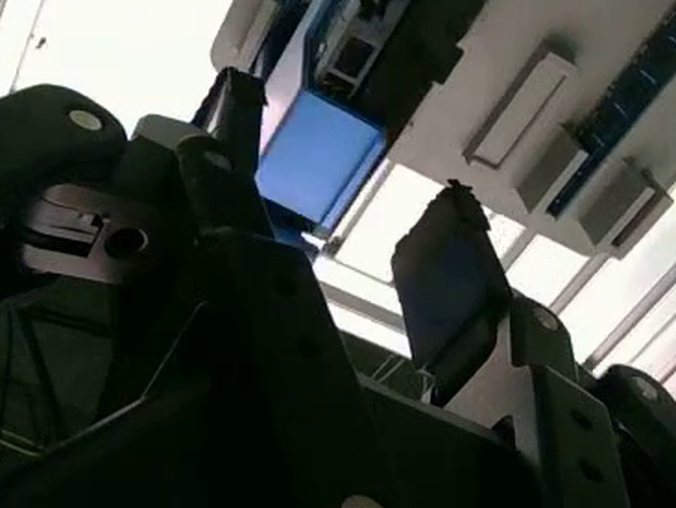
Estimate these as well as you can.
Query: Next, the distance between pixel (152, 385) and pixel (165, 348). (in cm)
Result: Approximately 0.5 cm.
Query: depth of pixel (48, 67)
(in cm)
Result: Approximately 30.5 cm.
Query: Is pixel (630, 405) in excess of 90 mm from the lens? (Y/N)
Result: Y.
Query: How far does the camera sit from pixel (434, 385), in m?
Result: Approximately 0.129 m.
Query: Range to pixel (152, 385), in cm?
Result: Approximately 9.5 cm.
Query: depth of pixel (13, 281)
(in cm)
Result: Approximately 9.5 cm.
